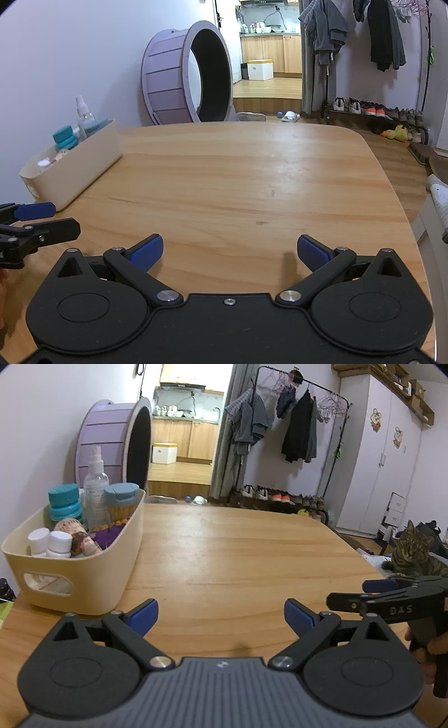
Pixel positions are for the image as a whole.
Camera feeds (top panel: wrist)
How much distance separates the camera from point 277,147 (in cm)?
31.2

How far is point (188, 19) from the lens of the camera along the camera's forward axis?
1412 mm

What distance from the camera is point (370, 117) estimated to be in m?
1.384

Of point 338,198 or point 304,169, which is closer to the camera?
point 338,198

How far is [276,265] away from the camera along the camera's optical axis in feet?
0.513

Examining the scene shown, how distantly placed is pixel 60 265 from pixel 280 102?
211.3 cm

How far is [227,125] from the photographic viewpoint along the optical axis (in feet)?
1.333

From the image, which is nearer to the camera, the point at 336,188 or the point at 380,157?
the point at 336,188

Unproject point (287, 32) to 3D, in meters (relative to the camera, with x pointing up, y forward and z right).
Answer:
(2.453, 2.587, 0.933)

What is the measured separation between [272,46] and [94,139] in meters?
3.420

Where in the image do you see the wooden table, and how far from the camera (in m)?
[238,173], 0.265 m

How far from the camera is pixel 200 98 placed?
167.3 cm

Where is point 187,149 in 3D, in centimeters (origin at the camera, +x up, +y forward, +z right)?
(6.1, 34.1, -7.0)

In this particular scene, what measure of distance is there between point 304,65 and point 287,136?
168.5 centimetres

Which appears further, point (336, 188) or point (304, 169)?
point (304, 169)

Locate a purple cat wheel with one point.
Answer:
[185,76]

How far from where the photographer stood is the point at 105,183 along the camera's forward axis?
0.288 meters

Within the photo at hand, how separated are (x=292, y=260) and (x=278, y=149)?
0.190m

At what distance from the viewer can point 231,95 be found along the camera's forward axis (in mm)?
1607
